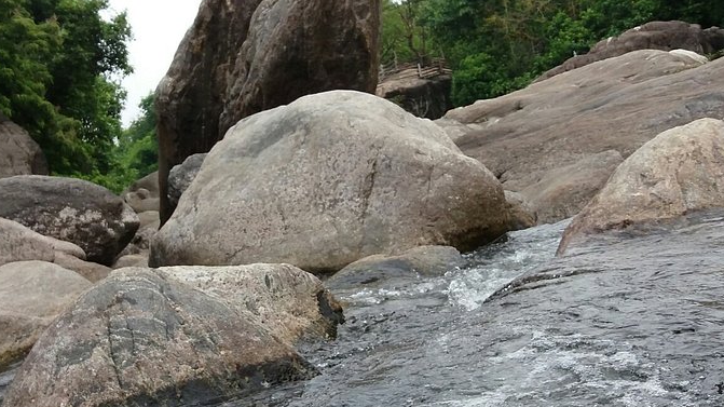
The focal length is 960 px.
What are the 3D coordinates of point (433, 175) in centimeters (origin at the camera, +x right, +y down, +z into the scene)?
(72, -28, 995)

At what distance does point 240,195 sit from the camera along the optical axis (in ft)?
33.8

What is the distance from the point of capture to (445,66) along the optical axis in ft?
159

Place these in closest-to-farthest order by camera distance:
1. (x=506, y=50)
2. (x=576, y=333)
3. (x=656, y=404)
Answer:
(x=656, y=404) < (x=576, y=333) < (x=506, y=50)

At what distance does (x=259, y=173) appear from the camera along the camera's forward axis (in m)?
10.4

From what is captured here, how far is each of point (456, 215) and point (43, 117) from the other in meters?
23.6

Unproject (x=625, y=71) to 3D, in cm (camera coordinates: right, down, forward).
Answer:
(488, -244, 1860)

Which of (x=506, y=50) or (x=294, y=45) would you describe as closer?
(x=294, y=45)

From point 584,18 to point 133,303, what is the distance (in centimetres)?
4113

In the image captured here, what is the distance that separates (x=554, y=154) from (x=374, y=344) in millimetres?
8709

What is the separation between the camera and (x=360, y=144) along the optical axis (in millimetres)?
10273

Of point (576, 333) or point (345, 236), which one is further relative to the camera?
point (345, 236)

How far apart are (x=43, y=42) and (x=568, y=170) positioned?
2197 cm

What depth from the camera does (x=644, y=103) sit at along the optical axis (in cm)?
1485

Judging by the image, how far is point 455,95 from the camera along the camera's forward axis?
154 ft

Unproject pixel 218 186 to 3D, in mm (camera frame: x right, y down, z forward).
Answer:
(-1611, -195, 10668)

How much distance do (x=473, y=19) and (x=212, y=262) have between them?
4027 centimetres

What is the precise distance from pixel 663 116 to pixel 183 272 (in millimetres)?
9146

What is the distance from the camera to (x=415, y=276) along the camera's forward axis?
330 inches

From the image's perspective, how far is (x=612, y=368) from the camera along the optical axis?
477 cm

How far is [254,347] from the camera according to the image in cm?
571

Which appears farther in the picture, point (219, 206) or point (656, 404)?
point (219, 206)

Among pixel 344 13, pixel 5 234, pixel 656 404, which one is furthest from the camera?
pixel 344 13
